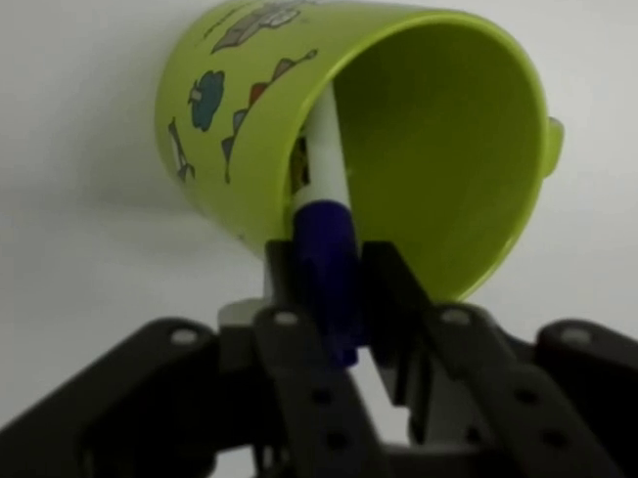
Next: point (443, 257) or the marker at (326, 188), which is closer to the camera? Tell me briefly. The marker at (326, 188).
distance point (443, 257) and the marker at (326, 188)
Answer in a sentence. My estimate is 2.1 inches.
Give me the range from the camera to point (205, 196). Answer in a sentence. It's 8.1 inches away.
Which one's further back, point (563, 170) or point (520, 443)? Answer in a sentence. I'd go with point (563, 170).
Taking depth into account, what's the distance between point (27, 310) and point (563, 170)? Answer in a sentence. I'd say 9.4 inches.
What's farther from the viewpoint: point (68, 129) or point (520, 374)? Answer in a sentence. The farther one is point (68, 129).
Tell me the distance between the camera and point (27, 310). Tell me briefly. Close to 9.4 inches.
